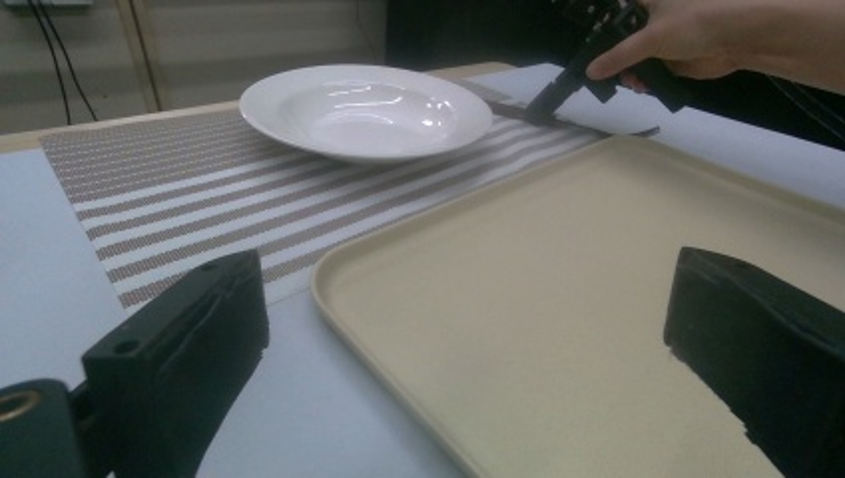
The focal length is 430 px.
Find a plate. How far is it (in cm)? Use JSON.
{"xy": [363, 110], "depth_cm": 42.9}
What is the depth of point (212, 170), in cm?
32.1
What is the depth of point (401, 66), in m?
1.564
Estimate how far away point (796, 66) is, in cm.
32.7
